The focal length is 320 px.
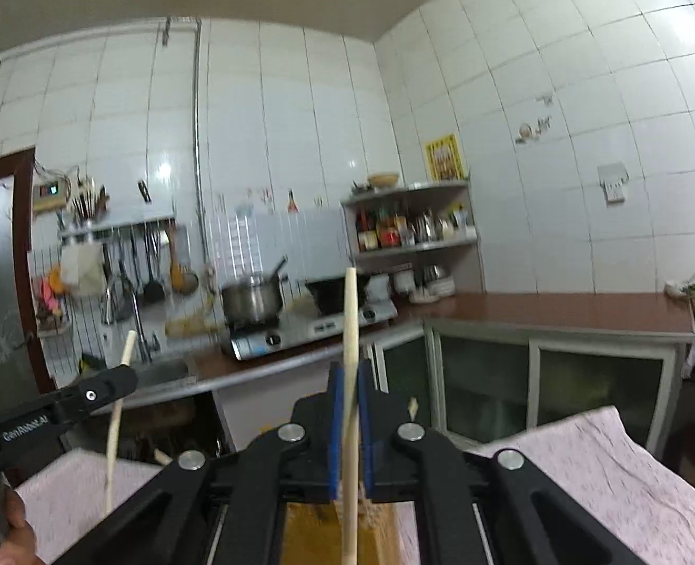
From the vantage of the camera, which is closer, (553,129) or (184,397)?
(184,397)

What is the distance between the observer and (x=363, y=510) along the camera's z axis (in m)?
0.20

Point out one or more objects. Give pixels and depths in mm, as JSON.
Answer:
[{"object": "pot", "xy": [250, 300], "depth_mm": 1181}, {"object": "brown kitchen counter", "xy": [558, 313], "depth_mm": 1017}]

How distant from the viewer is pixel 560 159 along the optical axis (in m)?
1.21

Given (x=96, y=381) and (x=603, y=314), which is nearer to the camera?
(x=96, y=381)

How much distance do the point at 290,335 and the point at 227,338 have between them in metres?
0.25

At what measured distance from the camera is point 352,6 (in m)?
1.57

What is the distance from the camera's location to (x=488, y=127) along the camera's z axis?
1.50m

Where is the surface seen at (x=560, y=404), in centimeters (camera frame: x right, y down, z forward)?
(73.6, 41.9, 88.8)

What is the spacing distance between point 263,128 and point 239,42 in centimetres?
66.3

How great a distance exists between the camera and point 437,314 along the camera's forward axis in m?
1.43

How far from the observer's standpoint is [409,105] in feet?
6.38

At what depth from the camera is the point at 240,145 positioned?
1547mm

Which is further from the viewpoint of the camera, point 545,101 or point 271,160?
point 271,160

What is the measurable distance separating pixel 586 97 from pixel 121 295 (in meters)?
2.30

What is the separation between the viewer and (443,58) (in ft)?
5.26

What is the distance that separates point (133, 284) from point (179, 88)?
106.2 centimetres

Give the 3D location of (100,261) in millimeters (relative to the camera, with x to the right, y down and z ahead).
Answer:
(-1062, -92, 1094)
